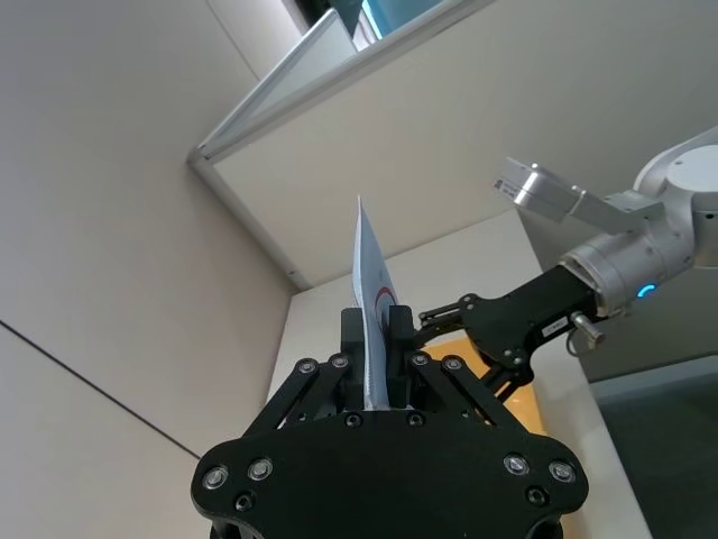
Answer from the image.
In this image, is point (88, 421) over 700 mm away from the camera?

No

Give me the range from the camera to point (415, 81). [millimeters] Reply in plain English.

The estimated depth of point (415, 81) from the camera is 661 mm.

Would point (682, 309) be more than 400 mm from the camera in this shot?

Yes

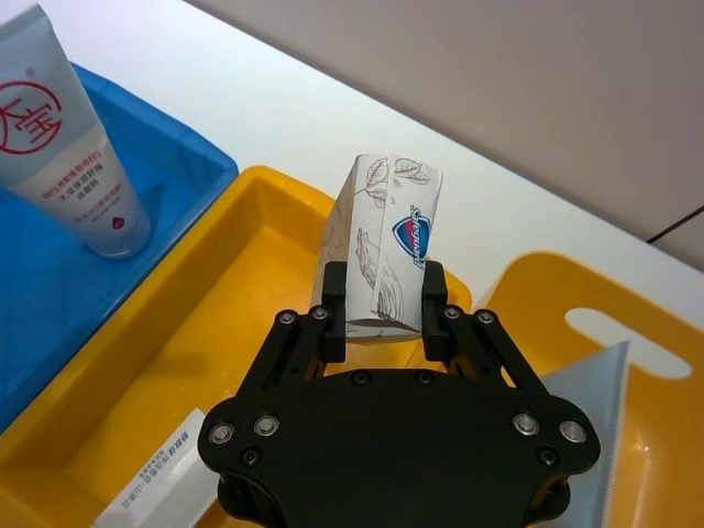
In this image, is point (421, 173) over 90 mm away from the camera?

Yes

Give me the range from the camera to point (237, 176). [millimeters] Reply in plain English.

The estimated depth of point (237, 176) from the camera is 292 mm.

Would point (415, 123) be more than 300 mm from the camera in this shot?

Yes

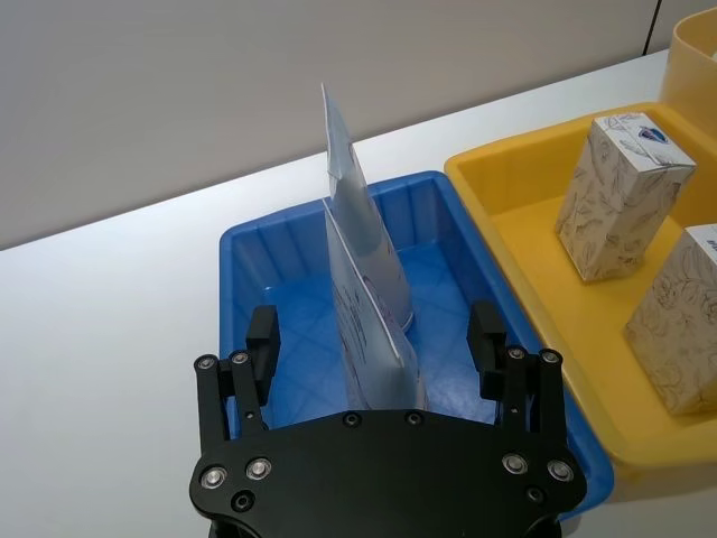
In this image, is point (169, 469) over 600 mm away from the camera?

No

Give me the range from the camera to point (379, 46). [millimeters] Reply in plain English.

The estimated depth of point (379, 46) from the camera is 433 mm.

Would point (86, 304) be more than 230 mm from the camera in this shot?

Yes

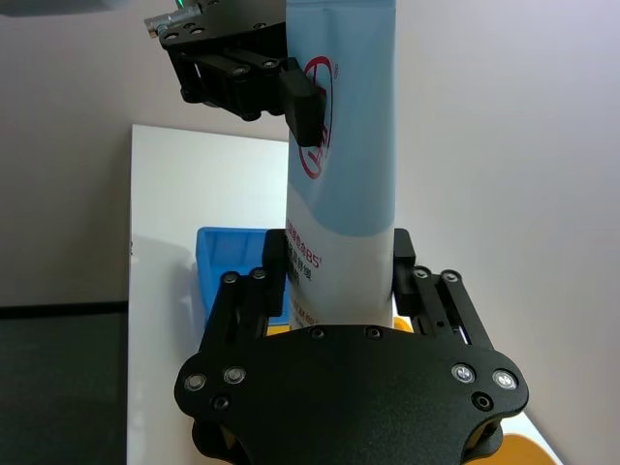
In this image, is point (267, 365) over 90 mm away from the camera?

Yes

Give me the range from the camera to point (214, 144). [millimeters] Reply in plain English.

The estimated depth of point (214, 144) from the camera is 905 mm.

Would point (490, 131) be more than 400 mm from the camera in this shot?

Yes

